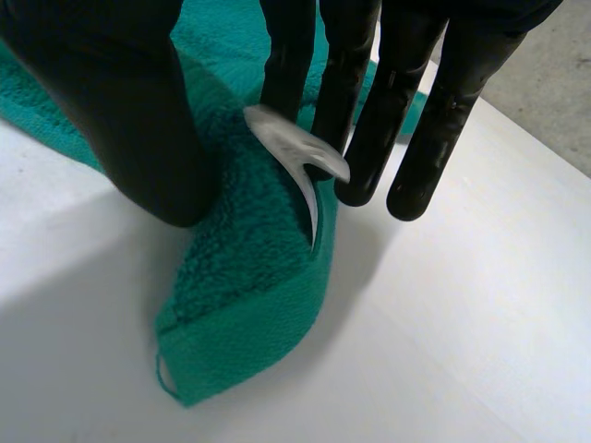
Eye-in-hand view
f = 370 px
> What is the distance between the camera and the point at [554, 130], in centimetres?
53.7 centimetres.
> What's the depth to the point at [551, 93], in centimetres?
52.1 centimetres.
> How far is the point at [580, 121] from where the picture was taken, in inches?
20.3 inches.
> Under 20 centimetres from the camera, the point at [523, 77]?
No.
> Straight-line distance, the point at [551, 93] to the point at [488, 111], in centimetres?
9.3 centimetres.
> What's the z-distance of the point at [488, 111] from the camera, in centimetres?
52.8 centimetres.
